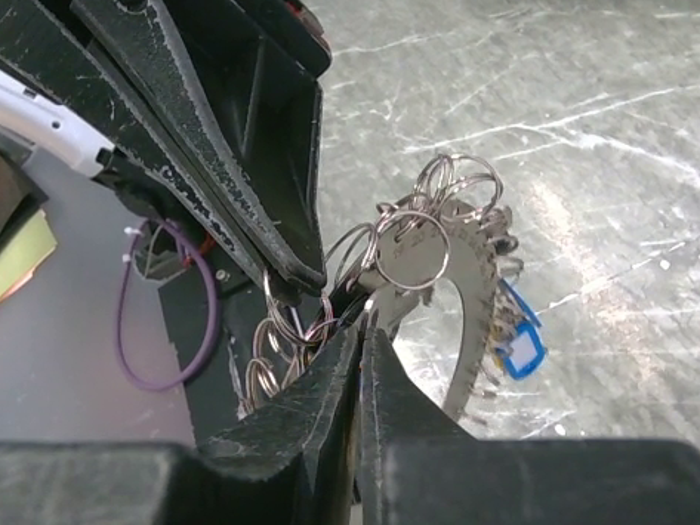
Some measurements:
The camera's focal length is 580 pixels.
the spot at (172, 352) camera depth ... 567 mm
the spot at (113, 25) camera depth ... 139 mm
the spot at (48, 293) camera depth ... 674 mm
the spot at (407, 48) camera depth ... 591 mm
